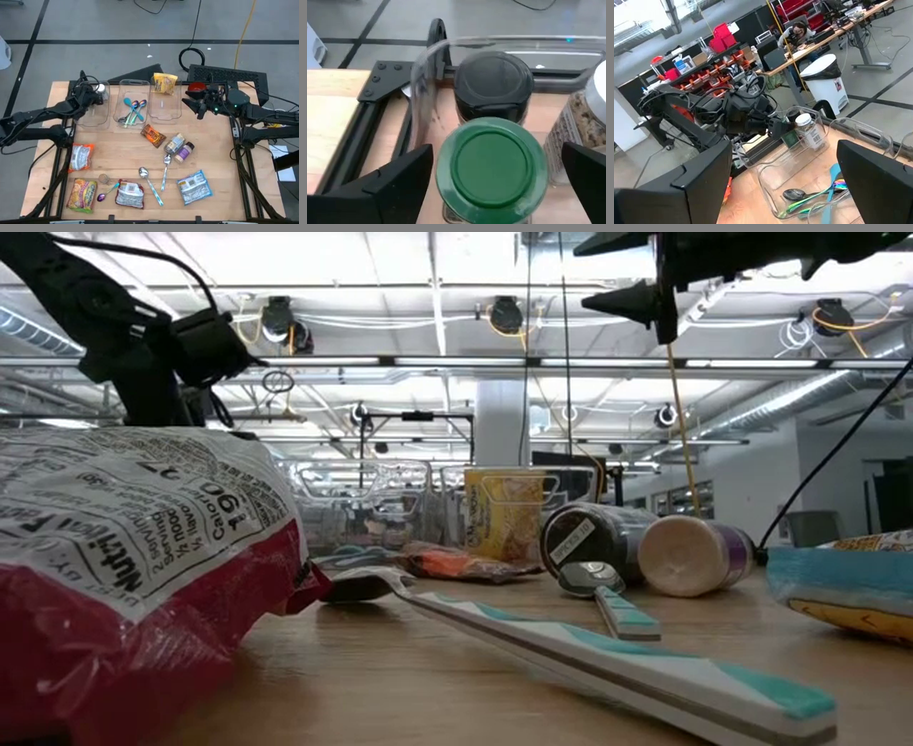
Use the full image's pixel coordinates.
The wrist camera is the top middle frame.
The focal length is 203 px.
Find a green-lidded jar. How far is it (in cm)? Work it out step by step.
Location: (491, 164)
Edge pixels: (436, 170), (547, 170)
Size in pixels = 547 - 436 = 111 px
Physical size ~ 4.6 cm
Distance from the camera = focal length * physical size / size in pixels = 203 * 4.6 / 111 = 8.4 cm
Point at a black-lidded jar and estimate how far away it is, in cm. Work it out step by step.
Location: (494, 81)
Edge pixels: (454, 84), (532, 89)
Size in pixels = sqrt((532 - 454)**2 + (89 - 84)**2) = 78 px
Physical size ~ 4.2 cm
Distance from the camera = focal length * physical size / size in pixels = 203 * 4.2 / 78 = 10.9 cm
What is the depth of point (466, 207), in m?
0.077
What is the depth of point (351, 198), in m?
0.050
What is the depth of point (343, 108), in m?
0.233
